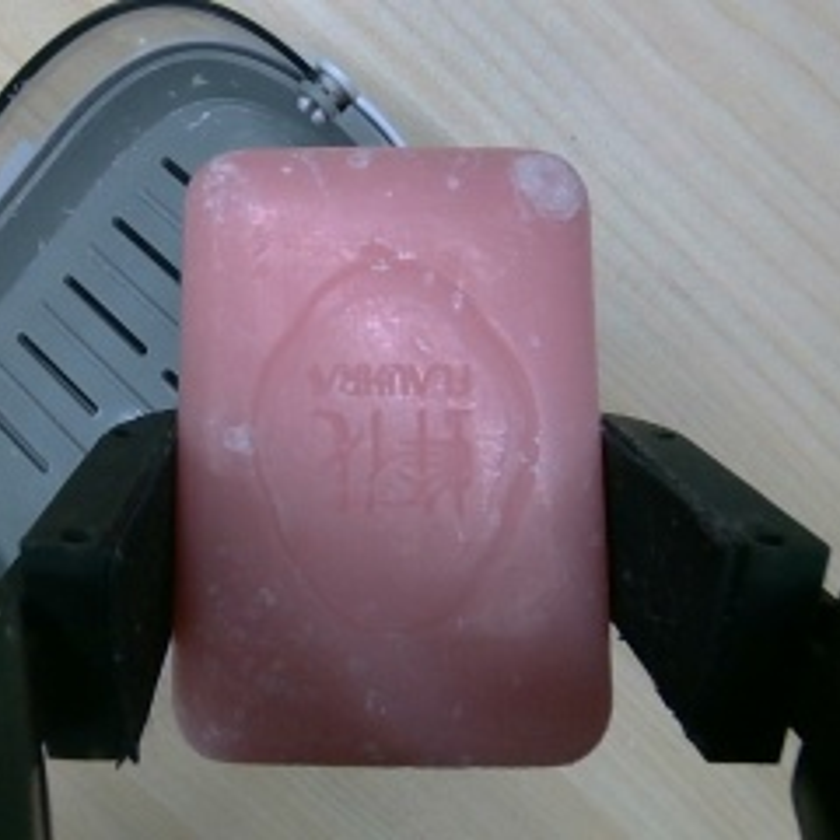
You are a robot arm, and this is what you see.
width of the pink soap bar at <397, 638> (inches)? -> It measures about 1.9in.
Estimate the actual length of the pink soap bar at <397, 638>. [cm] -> I'd say 7.1cm.
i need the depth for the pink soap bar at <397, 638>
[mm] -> About 87mm from the camera.
